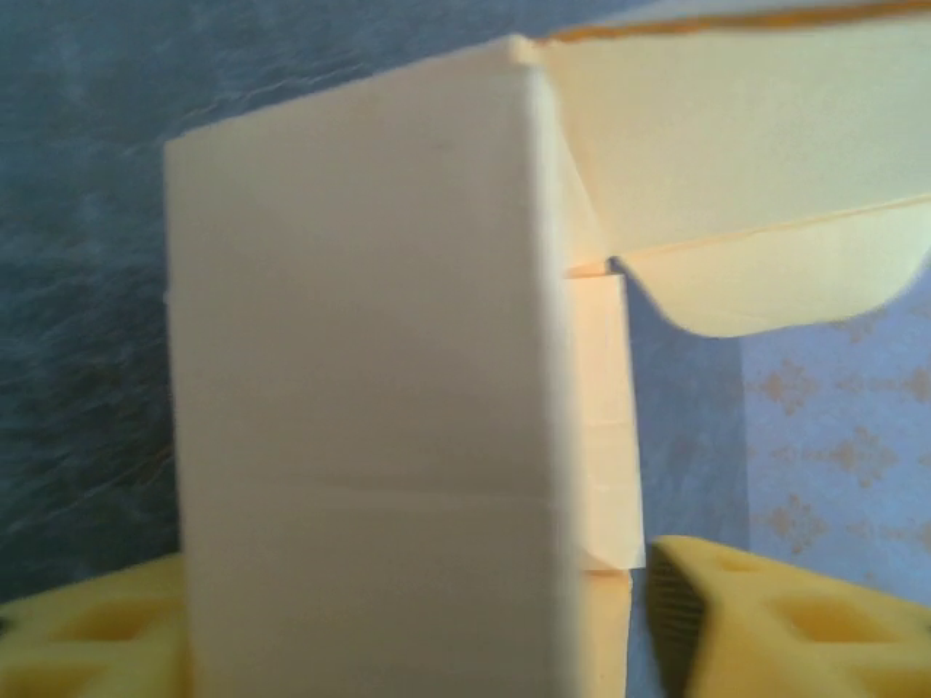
The distance from the camera to the paper box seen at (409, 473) is 5.5 cm.
According to the wrist camera, the paper box sits relative to the claw's center line at 3.8 cm up.
The horizontal offset in the image from the tool tip to the paper box is 0.5 cm to the left.
